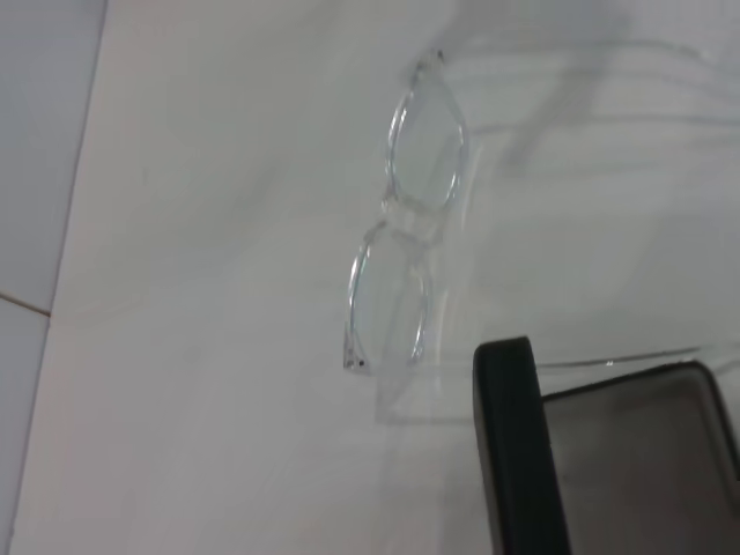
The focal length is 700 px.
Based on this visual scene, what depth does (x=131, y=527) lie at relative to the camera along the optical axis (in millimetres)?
354

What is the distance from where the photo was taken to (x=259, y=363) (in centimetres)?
35.2

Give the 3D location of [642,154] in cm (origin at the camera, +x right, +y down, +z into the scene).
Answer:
(11.5, -5.2, 29.1)

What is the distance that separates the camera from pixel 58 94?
52.9 cm

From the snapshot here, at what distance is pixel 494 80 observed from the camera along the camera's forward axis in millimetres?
345

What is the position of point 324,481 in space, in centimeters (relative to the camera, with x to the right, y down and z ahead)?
(-1.6, 8.7, 30.5)

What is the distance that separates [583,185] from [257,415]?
18.2 centimetres

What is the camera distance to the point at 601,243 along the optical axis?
288mm

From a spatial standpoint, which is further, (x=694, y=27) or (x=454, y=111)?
(x=454, y=111)

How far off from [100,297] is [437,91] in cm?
24.7

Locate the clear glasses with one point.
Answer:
[391,302]

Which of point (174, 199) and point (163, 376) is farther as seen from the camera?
point (174, 199)

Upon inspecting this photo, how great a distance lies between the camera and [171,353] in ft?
1.281

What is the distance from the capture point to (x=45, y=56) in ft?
1.738

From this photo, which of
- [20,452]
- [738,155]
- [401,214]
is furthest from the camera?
[20,452]

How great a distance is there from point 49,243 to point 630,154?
37.4cm

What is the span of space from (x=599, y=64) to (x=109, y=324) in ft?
1.019

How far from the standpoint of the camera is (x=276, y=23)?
47.0 centimetres
